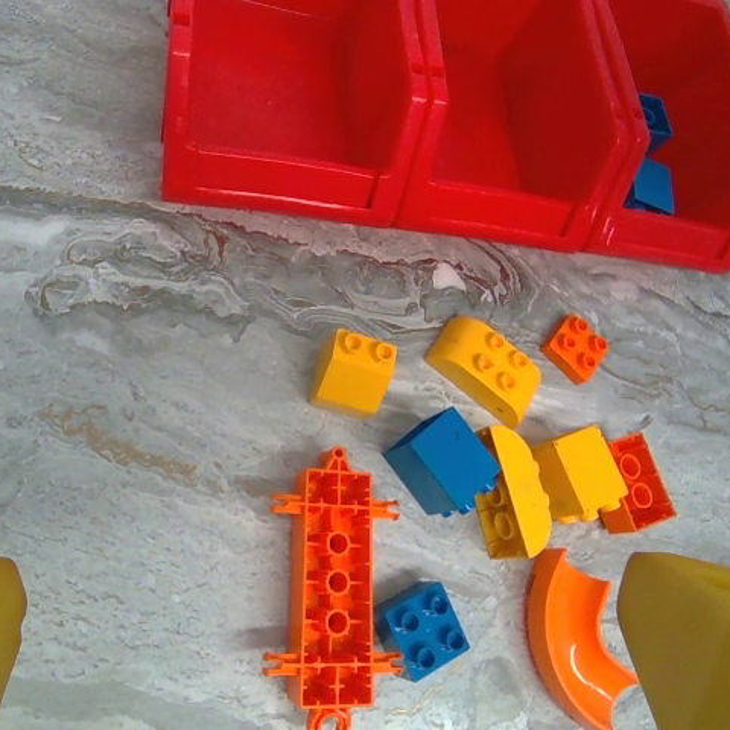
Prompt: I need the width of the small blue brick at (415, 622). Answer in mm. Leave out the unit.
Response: 34

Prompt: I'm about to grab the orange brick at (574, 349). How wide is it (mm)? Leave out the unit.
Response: 31

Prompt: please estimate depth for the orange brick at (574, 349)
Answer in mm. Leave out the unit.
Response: 347

